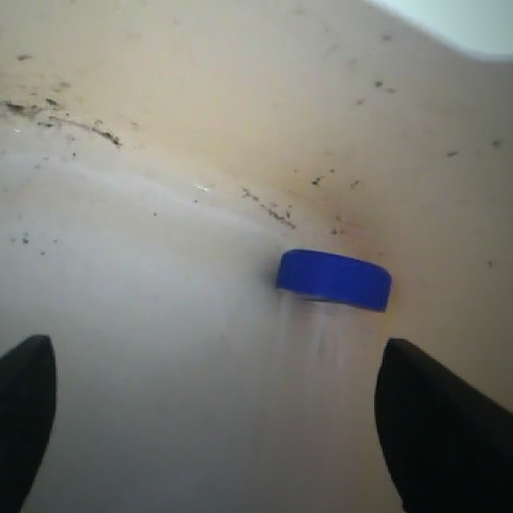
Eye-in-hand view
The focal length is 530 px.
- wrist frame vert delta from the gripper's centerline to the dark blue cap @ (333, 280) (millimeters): up: 5
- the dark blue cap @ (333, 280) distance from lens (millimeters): 154
